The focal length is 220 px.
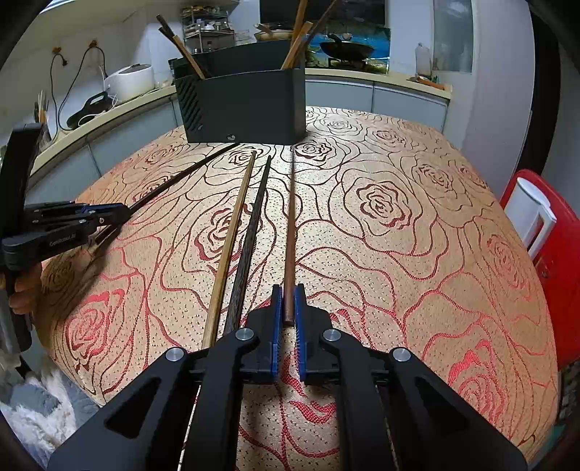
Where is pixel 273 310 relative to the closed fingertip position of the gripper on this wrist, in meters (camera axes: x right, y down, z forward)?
(-0.008, -0.003, -0.032)

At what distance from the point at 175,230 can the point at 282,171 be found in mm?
134

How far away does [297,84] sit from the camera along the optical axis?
26.1cm

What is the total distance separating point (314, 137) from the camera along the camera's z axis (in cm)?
33.1

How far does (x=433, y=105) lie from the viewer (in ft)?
2.513

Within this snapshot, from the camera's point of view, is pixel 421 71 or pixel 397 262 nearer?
pixel 397 262

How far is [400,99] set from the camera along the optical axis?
82.4cm

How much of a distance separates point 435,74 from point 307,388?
5.235ft

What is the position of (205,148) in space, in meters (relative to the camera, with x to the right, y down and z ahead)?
(-0.135, -0.146, 0.325)

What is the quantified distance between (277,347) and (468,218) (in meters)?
0.232

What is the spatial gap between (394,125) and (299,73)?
0.268 metres

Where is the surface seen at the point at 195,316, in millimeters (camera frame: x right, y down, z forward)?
(-56, 48, 122)

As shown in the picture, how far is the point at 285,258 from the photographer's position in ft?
0.502

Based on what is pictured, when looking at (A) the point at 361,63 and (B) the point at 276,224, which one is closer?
(B) the point at 276,224

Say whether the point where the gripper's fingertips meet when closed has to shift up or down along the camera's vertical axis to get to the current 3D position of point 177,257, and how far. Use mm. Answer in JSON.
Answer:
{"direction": "up", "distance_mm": 21}

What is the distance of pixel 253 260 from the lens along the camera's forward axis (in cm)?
15.4

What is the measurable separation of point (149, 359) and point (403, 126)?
0.569 meters

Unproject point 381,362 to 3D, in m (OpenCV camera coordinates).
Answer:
(0.034, 0.046, 0.067)

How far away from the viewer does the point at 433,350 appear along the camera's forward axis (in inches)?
3.83

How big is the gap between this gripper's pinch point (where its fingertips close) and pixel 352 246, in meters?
0.064

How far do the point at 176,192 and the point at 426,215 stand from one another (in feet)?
0.868

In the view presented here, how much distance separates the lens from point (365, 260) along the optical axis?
15.0cm

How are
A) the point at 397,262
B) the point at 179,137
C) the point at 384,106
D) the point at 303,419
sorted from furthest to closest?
1. the point at 384,106
2. the point at 179,137
3. the point at 397,262
4. the point at 303,419

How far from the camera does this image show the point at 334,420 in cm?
7.8

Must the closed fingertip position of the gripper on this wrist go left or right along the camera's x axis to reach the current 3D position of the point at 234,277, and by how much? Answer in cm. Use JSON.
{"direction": "left", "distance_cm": 3.6}

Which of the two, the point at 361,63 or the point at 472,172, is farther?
the point at 361,63

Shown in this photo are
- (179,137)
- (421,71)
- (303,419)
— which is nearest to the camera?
(303,419)
